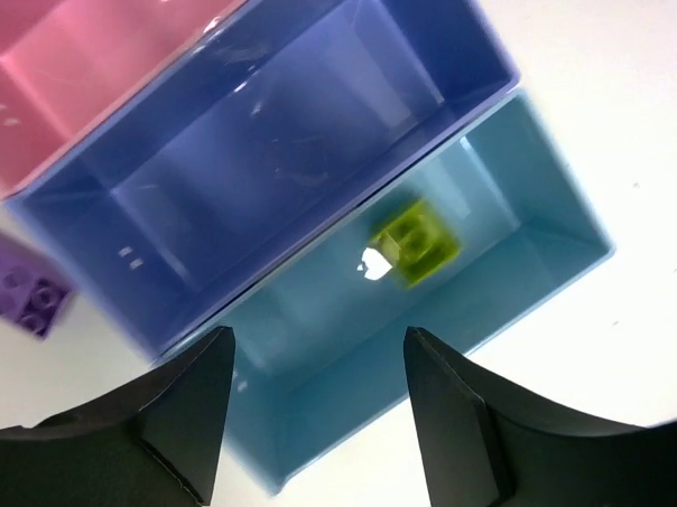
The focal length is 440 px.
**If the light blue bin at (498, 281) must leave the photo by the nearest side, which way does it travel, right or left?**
right

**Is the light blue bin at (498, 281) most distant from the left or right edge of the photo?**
left

